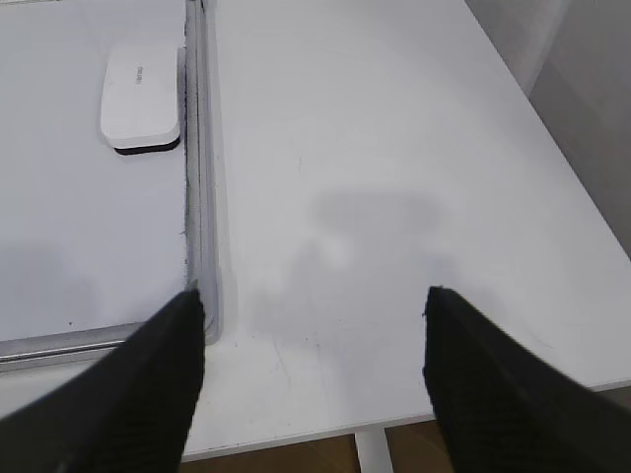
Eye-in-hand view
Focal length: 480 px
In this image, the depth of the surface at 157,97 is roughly 405 mm.
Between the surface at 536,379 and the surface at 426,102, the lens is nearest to the surface at 536,379.
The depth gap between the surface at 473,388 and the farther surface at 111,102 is 310 mm.
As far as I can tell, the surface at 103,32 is 514 mm from the camera.
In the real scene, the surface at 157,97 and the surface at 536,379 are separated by 389 mm, point to point.
